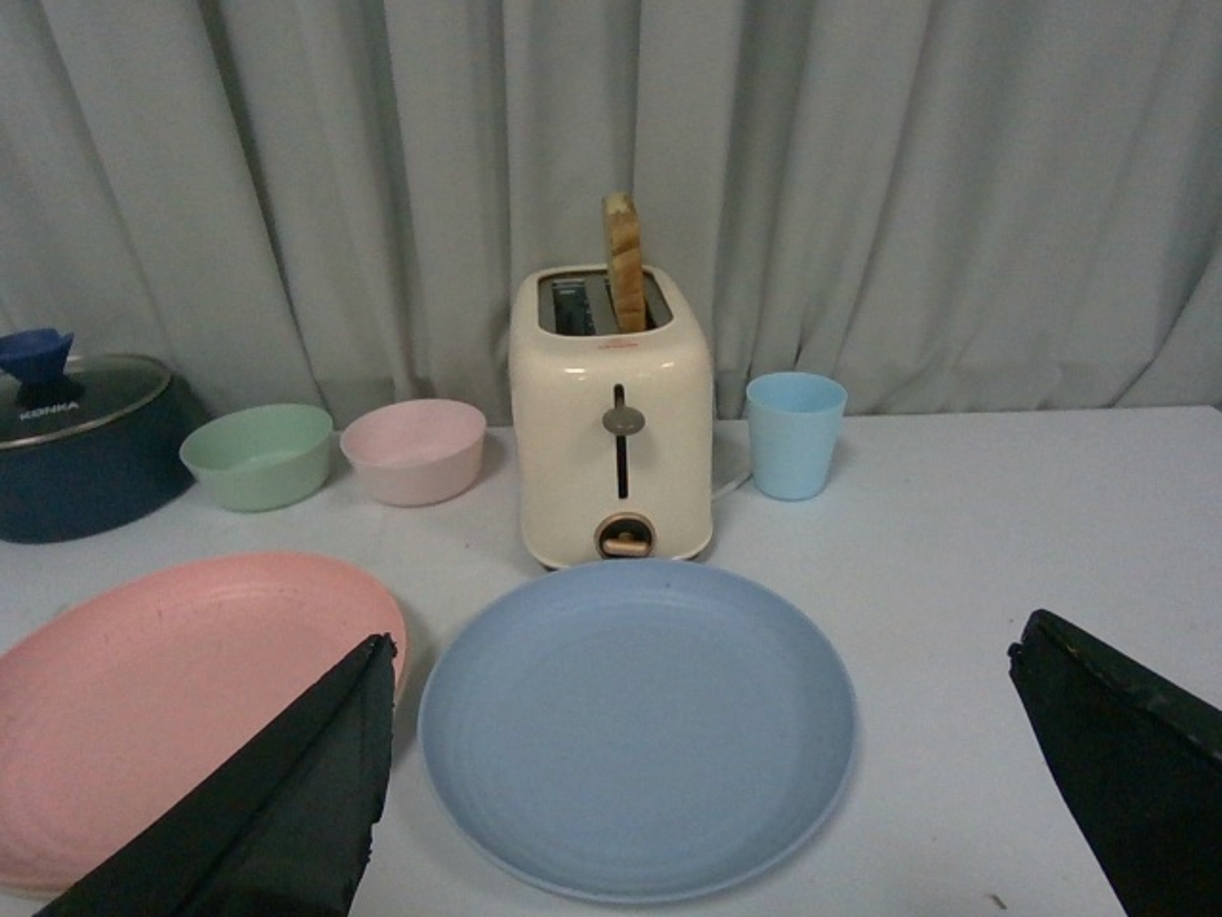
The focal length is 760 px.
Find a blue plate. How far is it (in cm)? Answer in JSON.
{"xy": [638, 726], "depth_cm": 40.8}
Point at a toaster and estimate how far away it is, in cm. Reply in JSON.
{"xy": [613, 405], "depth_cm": 45.1}
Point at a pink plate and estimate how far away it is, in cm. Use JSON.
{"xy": [128, 698], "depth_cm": 43.5}
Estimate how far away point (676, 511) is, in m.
0.497
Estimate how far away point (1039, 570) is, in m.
0.527
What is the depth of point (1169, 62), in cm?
55.0
